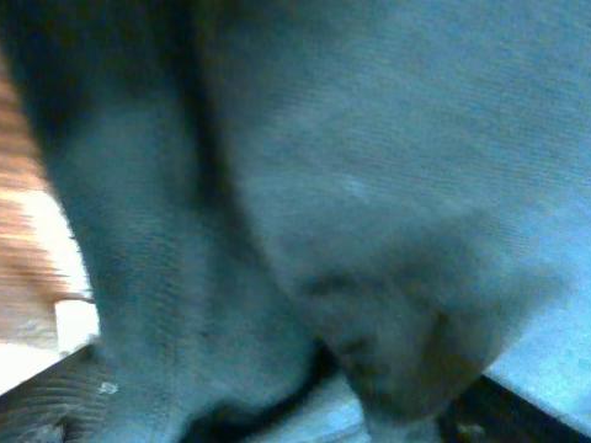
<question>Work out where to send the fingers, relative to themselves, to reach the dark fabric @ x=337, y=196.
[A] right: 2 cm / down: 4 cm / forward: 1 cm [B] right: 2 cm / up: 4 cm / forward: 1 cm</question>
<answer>B</answer>
